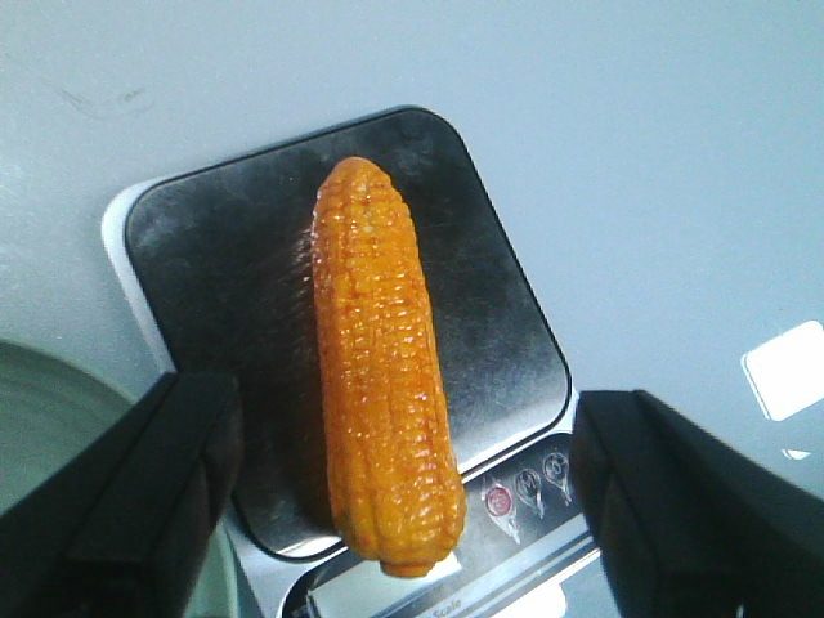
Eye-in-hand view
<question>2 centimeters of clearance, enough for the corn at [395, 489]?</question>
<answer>nope</answer>
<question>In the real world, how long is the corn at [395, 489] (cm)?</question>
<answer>13.2 centimeters</answer>
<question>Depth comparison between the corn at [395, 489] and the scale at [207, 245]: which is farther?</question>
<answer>the scale</answer>
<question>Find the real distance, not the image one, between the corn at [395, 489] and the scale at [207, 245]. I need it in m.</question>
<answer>0.106 meters</answer>
